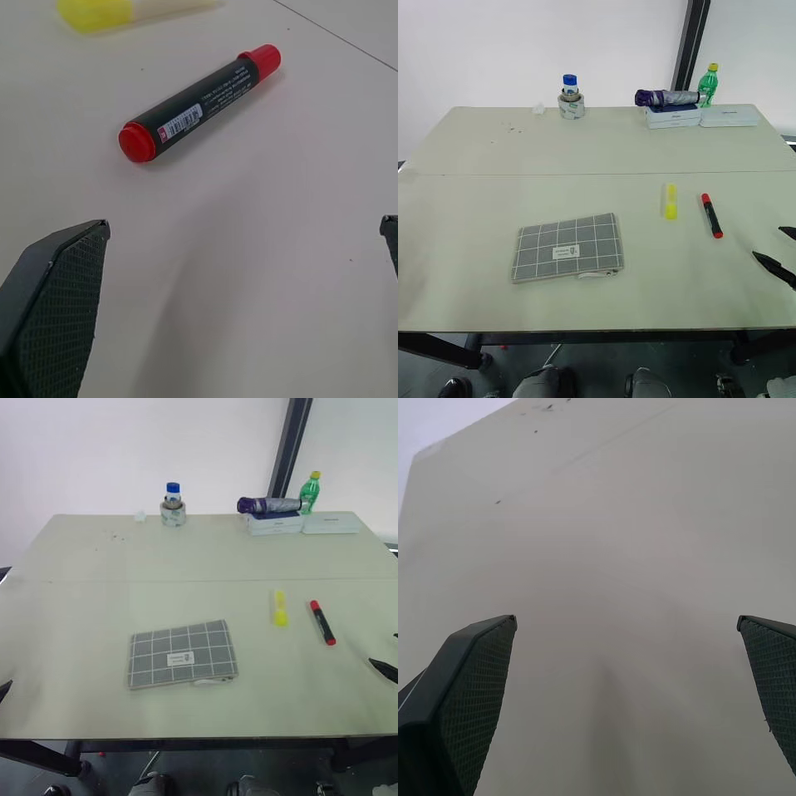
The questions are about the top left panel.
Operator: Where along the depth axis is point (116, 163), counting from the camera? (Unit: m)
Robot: 0.17 metres
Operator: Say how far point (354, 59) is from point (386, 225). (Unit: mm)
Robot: 235 millimetres
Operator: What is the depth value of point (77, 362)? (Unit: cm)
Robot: 8 centimetres
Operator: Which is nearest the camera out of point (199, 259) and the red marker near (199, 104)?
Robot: point (199, 259)
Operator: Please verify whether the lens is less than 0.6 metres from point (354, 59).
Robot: yes
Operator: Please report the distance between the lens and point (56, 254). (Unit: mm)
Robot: 73 millimetres
